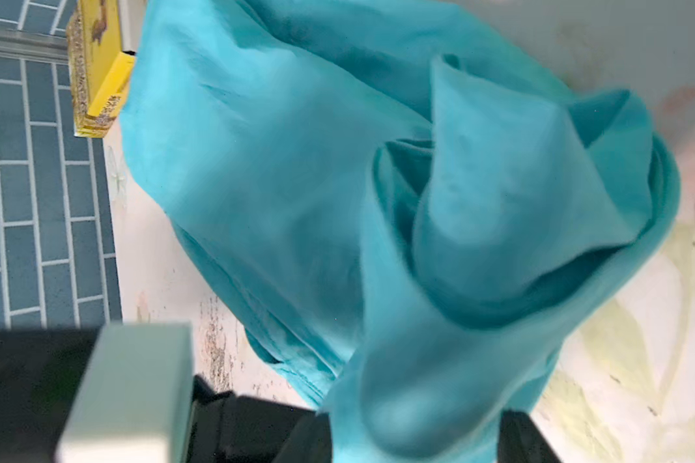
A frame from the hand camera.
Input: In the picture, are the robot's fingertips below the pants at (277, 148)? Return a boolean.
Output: True.
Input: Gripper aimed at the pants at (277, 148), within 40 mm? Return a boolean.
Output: False
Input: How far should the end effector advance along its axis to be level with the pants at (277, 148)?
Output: 0.171 m.
